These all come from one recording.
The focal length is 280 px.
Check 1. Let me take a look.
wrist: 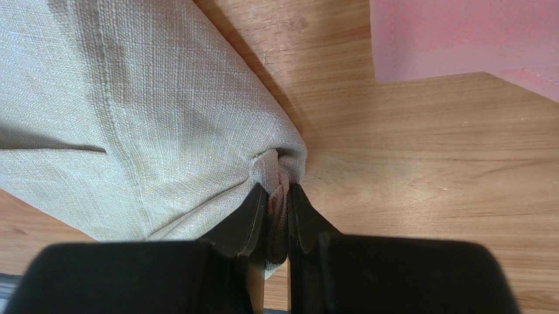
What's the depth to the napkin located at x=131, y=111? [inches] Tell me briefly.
It's about 5.7 in away.

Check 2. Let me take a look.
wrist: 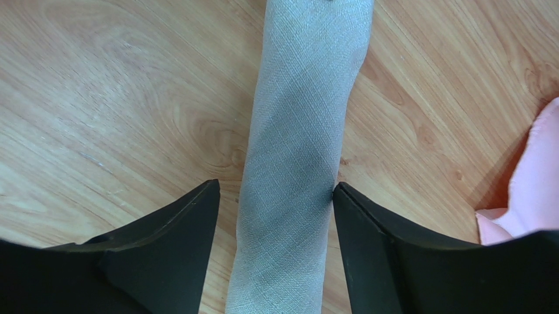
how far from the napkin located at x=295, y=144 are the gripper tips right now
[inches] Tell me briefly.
Roughly 1.1 in.

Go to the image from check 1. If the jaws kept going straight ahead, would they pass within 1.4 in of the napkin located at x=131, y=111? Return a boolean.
False

